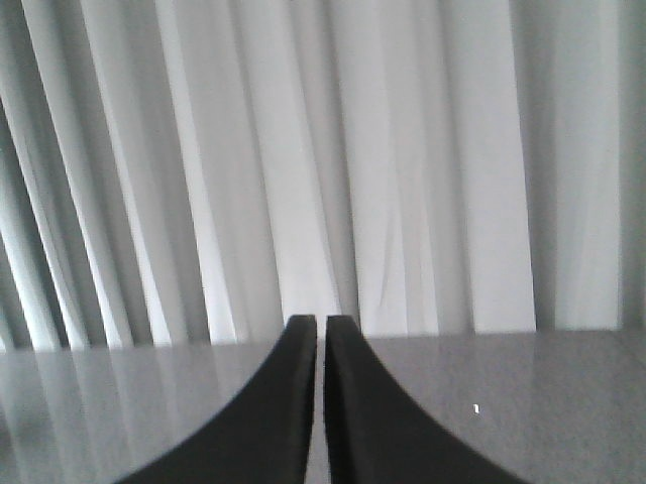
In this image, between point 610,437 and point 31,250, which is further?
point 31,250

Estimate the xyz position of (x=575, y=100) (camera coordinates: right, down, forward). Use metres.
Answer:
(0.356, -0.181, 0.697)

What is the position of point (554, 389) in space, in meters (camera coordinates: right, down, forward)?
(0.300, 0.204, 0.641)

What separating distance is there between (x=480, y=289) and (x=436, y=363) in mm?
144

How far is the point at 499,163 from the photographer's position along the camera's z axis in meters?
0.72

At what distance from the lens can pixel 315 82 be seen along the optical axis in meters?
0.74

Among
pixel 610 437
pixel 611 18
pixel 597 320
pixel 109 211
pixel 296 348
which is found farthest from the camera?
pixel 109 211

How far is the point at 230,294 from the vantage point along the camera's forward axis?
33.20 inches

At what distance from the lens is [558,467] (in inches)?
20.13

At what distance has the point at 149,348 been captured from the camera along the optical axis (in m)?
0.88

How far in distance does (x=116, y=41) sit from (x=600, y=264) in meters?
0.81

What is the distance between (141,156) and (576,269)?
2.318 ft

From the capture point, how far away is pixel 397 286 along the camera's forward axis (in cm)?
79.7

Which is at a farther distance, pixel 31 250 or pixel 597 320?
pixel 31 250

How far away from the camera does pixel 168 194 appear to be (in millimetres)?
844

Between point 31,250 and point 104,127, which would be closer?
point 104,127

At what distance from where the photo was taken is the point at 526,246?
2.463 feet

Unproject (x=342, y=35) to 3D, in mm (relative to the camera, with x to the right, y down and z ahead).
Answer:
(32, -274, 703)

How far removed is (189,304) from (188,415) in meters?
0.26

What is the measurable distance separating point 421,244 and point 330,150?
0.20 m

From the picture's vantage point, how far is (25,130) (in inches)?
32.13

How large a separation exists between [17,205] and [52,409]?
0.34 m

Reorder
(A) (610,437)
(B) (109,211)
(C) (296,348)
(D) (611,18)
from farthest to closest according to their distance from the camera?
(B) (109,211) > (D) (611,18) > (A) (610,437) > (C) (296,348)
